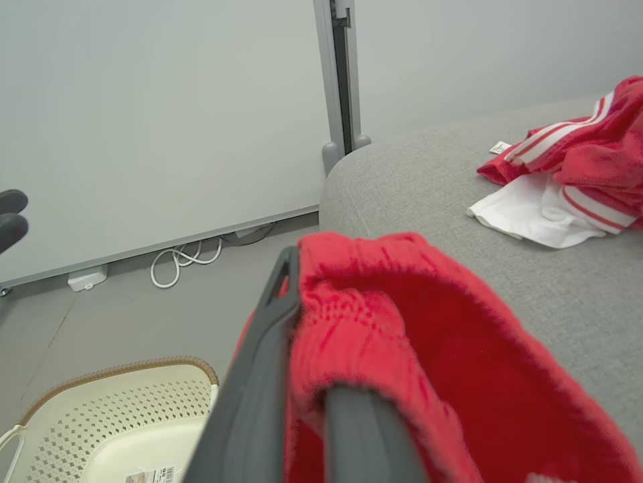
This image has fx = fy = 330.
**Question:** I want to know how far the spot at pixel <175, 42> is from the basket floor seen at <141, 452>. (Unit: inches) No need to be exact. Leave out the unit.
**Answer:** 28

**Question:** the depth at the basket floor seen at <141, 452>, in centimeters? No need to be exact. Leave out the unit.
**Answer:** 50

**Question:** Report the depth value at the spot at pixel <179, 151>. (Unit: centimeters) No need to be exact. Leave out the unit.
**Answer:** 70

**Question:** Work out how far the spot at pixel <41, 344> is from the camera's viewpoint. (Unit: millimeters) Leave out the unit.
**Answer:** 717

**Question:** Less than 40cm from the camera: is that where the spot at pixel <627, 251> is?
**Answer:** yep

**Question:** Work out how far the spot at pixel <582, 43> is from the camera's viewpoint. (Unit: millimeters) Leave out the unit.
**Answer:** 730

